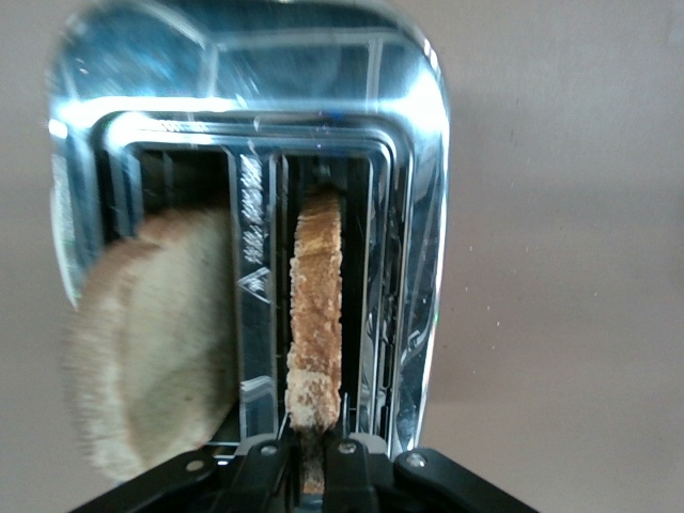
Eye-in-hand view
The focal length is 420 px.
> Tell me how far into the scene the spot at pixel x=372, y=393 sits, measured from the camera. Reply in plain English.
Depth: 0.182 metres.
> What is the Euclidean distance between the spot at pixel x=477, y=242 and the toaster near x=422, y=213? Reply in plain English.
approx 0.208 metres
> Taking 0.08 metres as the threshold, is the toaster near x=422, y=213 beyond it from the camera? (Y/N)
Y
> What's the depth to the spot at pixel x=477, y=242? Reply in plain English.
0.349 metres or so.
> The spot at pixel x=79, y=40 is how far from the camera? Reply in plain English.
Depth: 0.139 metres.
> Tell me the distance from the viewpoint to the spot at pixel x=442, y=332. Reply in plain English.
Roughly 0.373 metres from the viewpoint.
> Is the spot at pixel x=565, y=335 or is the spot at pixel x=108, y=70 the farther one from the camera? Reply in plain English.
My answer is the spot at pixel x=565, y=335.
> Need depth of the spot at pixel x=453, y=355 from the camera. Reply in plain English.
Roughly 0.379 metres from the viewpoint.
